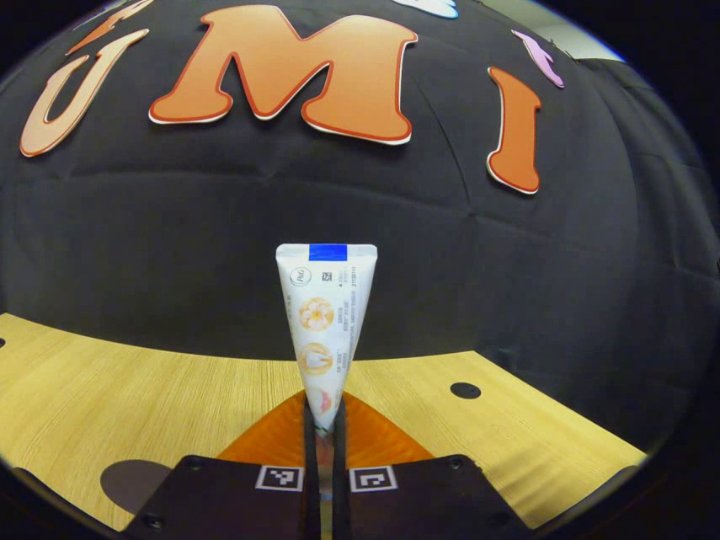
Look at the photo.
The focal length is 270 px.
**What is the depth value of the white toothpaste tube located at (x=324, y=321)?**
Close to 0.085m.

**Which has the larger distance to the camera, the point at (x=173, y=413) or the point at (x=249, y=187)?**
Probably the point at (x=249, y=187).

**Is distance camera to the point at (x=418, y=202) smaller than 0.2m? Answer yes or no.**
No

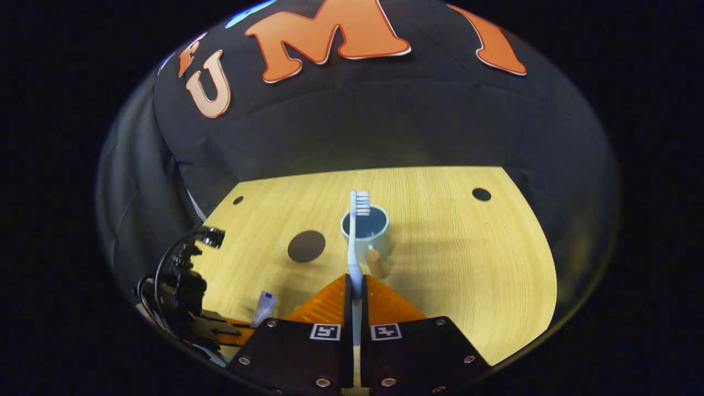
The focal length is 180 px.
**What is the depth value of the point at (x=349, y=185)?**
Close to 0.530m.

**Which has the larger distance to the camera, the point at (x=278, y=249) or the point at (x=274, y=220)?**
Probably the point at (x=274, y=220).

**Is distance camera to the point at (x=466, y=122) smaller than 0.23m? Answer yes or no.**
No

